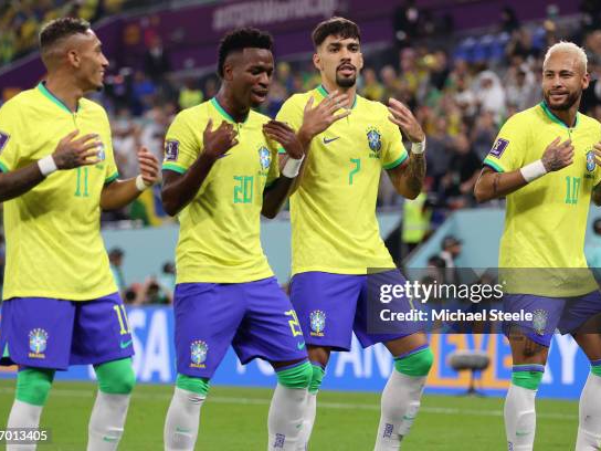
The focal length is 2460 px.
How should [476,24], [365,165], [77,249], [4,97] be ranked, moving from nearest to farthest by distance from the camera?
1. [77,249]
2. [365,165]
3. [476,24]
4. [4,97]

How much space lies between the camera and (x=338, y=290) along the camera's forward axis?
15.5 metres

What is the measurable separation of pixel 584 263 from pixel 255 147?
8.79 ft

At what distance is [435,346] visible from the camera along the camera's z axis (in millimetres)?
29278

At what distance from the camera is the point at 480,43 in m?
44.2

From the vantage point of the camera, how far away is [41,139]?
13.3 meters

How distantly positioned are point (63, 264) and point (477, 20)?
114ft

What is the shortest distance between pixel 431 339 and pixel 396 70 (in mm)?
16975

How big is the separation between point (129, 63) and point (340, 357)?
1270 inches

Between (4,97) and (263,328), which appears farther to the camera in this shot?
(4,97)

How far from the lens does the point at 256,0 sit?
57.7m

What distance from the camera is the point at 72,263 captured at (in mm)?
13354

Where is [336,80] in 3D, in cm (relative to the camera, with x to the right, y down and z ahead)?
(23, -94, 1602)

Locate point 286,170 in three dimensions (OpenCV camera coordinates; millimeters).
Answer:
(-82, -324, 14571)

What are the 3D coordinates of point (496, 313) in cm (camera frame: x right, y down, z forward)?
(145, 65, 1817)

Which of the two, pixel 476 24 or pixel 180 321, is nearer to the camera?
pixel 180 321

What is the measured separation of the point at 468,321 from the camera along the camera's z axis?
18372 mm

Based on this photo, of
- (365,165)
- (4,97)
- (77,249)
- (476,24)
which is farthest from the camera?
(4,97)

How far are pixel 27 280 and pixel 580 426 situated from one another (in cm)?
441

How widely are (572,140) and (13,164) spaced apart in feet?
14.3

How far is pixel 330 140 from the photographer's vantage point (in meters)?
15.8

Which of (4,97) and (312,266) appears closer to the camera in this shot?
(312,266)

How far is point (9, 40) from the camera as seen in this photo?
66.6 meters
